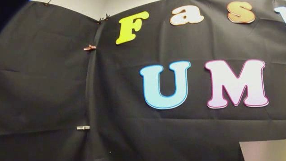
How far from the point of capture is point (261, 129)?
1.824ft

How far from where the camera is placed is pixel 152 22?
1.060 metres

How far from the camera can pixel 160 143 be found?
0.795 m

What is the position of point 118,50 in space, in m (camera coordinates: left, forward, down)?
(0.201, 1.122, -0.269)

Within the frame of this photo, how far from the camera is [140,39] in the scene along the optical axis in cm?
105.2

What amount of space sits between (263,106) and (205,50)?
504mm

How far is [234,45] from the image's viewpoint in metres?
0.751

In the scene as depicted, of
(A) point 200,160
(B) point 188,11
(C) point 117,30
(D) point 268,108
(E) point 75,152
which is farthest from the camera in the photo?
(C) point 117,30

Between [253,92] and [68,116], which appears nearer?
[253,92]

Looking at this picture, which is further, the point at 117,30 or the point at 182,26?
the point at 117,30

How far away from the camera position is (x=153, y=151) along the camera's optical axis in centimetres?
80.7

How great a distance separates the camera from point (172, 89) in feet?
2.770

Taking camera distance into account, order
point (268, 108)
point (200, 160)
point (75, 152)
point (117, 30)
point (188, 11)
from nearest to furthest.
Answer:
1. point (268, 108)
2. point (200, 160)
3. point (75, 152)
4. point (188, 11)
5. point (117, 30)

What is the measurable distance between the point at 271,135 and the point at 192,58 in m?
0.693

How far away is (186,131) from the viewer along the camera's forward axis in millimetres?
744

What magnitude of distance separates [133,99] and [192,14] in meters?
0.795

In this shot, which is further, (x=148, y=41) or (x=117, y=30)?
(x=117, y=30)

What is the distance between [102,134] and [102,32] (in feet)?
3.219

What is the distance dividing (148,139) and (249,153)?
0.671m

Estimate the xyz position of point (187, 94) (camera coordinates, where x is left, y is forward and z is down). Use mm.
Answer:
(-249, 800, 86)

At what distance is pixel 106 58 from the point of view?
3.773ft

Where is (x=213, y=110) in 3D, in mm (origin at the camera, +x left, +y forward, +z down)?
(-378, 712, 175)

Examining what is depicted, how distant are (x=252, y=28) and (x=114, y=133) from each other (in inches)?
48.37
